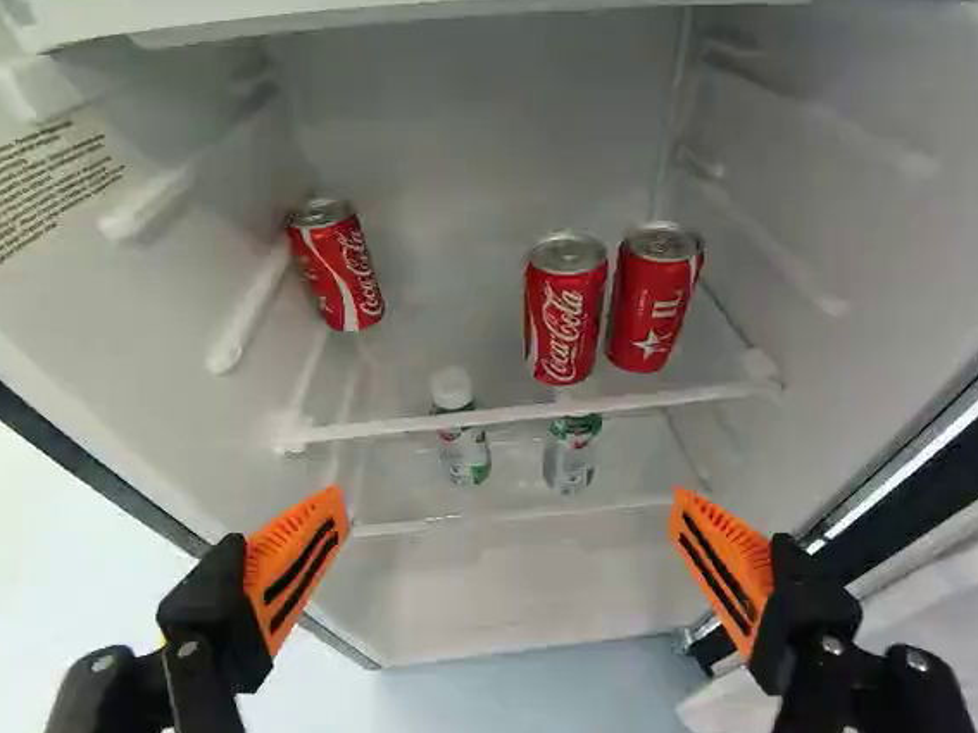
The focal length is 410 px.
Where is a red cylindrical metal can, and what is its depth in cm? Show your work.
Location: (564, 313)
Edges: (551, 385), (570, 234)
Apparent size = √((570 − 551)² + (385 − 234)²) = 152 px
Actual size ≈ 11.1 cm
Depth = focal length × actual size ÷ apparent size = 410 × 11.1 ÷ 152 = 29.9 cm
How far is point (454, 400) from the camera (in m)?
0.385
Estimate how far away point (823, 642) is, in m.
0.104
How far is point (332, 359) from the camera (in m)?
0.400
